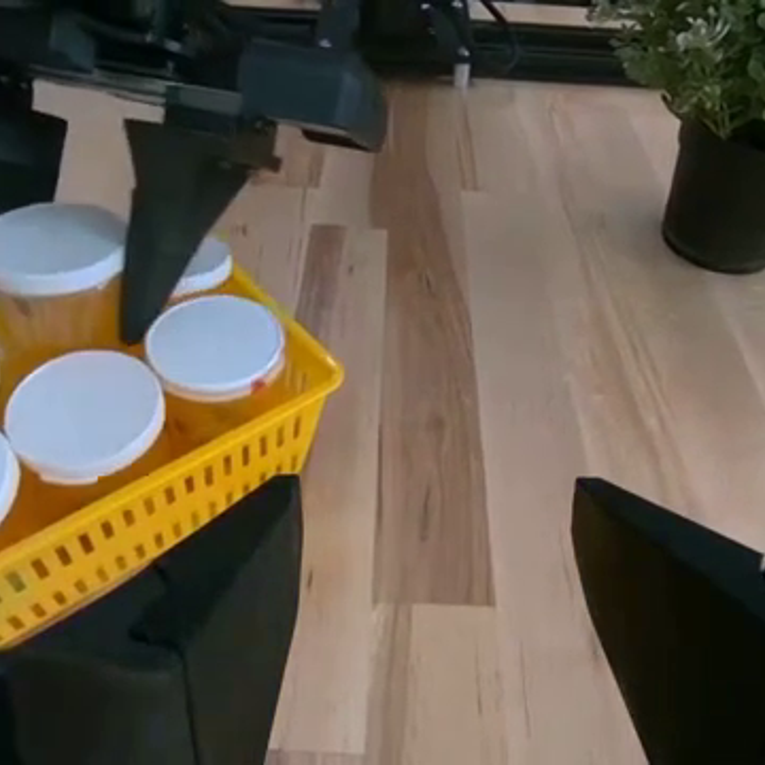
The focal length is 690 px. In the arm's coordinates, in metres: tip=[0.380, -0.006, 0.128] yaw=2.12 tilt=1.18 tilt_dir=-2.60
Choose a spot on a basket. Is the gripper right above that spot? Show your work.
Basket: at (117, 540)
Spot straight below the gripper: below the picture
Error right in the picture ~ -0.088 m
Error up in the picture ~ 0.053 m
Picture right, in the arm's axes = (cos(yaw), sin(yaw)) = (cos(2.12), sin(2.12)) = (-0.522, 0.853)
Picture up, in the arm's axes = (-sin(yaw), cos(yaw)) = (-0.853, -0.522)
Move = error right * picture right + error up * picture up = -0.088 * (-0.522, 0.853) + 0.053 * (-0.853, -0.522) = (0.001, -0.103) m
New position = tip + move = (0.380, -0.006) + (0.001, -0.103) = (0.381, -0.109) m
Distance to move = sqrt(0.001**2 + (-0.103)**2) = 0.103 m
Lined up (within 0.02 m)? 0.103 >= 0.02, so no
